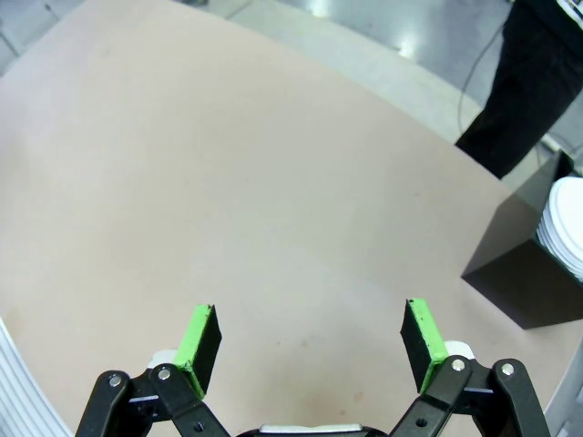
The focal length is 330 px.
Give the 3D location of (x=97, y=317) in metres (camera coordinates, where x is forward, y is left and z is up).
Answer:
(0.337, 0.230, -0.108)

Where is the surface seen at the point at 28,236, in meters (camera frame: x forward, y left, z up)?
(0.378, 0.386, -0.015)

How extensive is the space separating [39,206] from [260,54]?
1.335ft

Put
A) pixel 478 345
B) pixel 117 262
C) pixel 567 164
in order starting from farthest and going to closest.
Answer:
pixel 117 262, pixel 478 345, pixel 567 164

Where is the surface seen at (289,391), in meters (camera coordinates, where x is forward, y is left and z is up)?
(0.304, 0.003, -0.166)

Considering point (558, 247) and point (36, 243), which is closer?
point (558, 247)

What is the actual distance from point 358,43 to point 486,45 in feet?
2.87

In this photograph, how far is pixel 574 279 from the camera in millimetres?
187

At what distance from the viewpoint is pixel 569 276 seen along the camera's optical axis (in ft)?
0.62

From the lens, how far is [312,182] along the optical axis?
37.9 cm

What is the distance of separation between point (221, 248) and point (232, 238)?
0.02 meters

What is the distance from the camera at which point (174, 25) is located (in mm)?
504

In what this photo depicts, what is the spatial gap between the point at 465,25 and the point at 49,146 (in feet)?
7.56

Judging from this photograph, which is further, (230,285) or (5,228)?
(5,228)

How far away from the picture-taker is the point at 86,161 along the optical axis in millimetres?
411

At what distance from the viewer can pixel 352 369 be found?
309 millimetres

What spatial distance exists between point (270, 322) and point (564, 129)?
1.97 metres

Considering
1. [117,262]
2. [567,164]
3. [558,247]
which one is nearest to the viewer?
[558,247]

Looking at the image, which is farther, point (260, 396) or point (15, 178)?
point (15, 178)

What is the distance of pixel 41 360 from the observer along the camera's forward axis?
0.32 metres

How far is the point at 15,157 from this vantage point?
0.43 metres

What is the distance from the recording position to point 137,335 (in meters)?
0.33

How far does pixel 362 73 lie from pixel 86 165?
4.829ft
